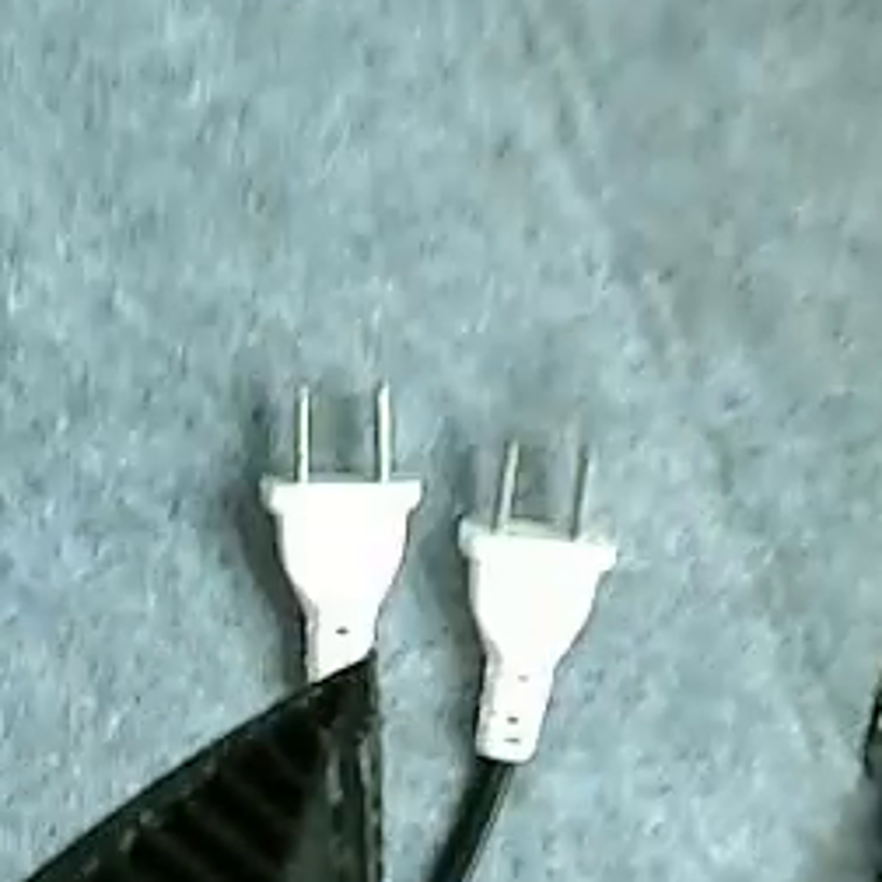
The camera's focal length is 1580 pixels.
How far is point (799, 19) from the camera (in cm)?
25.8
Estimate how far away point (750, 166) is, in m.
0.26
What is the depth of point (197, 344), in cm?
25.0
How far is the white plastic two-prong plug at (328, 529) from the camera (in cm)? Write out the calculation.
Physical span ≈ 2.2 cm
Endpoints: (278, 542), (414, 507)
Apparent span = √((414 − 278)² + (542 − 507)²) = 140 px
Depth = focal length × physical span / apparent span = 1580 × 2.2 / 140 = 24.8 cm
